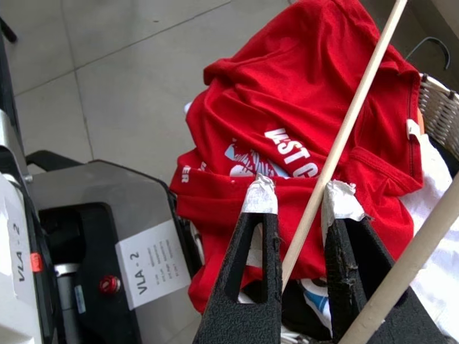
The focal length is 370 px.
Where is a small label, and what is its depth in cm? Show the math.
Location: (154, 273)
Opposite edges: (122, 276), (182, 251)
Apparent size = sqrt((182 - 122)^2 + (276 - 251)^2) = 65 px
Physical size ≈ 9.7 cm
Depth = focal length * physical size / apparent size = 370 * 9.7 / 65 = 55.2 cm
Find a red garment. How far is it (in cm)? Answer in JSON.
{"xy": [265, 115], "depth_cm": 41.5}
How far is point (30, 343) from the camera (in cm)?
32.5
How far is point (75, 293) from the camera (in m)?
0.549
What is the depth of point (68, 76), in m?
1.035
